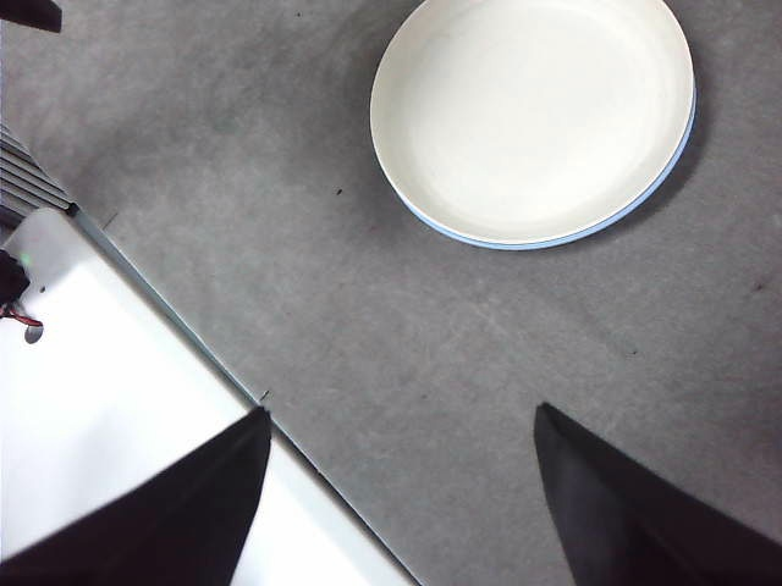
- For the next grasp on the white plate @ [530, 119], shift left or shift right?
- Right.
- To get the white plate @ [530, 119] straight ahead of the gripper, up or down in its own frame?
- Up.
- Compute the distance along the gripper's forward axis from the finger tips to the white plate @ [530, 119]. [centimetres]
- 28.6 cm.
